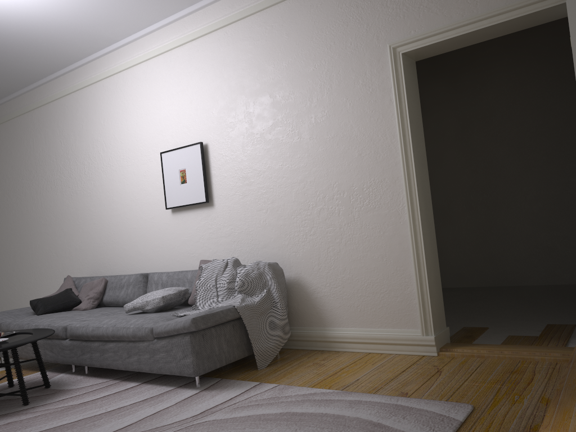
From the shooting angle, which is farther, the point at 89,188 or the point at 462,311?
the point at 89,188

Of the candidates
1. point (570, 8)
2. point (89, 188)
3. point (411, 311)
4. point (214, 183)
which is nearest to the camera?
point (570, 8)

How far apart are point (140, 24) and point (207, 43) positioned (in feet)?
2.76

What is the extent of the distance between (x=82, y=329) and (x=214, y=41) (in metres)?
2.76

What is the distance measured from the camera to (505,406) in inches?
97.7

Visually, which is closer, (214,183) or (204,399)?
(204,399)

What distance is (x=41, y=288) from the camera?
644 cm

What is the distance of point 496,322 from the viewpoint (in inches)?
175

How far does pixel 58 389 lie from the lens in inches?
146

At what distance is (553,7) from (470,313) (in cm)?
294

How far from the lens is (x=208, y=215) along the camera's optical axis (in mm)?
4734

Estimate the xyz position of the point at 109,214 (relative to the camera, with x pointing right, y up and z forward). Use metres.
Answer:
(-2.23, 0.03, 5.59)

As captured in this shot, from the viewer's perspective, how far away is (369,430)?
236cm

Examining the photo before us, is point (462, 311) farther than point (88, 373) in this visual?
Yes

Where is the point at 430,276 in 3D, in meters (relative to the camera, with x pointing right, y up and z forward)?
(0.89, -0.43, 3.60)

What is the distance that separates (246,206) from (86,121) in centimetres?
260

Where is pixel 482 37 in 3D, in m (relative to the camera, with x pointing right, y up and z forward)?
(1.22, 1.24, 3.46)

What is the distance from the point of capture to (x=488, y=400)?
8.49ft

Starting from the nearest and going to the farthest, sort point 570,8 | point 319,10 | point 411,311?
1. point 570,8
2. point 411,311
3. point 319,10

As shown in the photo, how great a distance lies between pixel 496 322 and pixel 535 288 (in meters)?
1.91

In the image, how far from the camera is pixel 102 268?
5696mm

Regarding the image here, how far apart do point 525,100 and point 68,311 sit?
577 cm

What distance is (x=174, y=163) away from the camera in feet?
16.0
